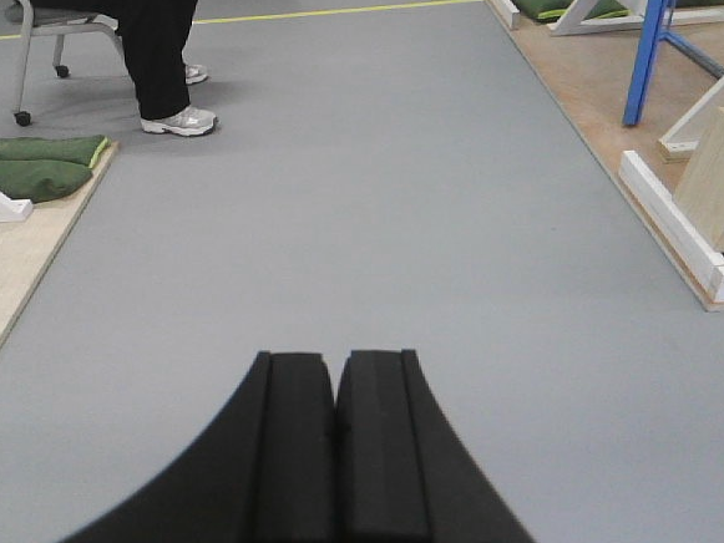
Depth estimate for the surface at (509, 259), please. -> It's about 1.532m away.
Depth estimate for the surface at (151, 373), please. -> It's about 1.297m away.
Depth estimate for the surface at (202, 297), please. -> It's about 1.480m away.
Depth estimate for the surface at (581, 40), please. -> It's about 2.600m away.
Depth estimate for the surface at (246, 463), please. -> It's about 0.105m away.
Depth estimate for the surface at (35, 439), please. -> It's about 1.179m away.
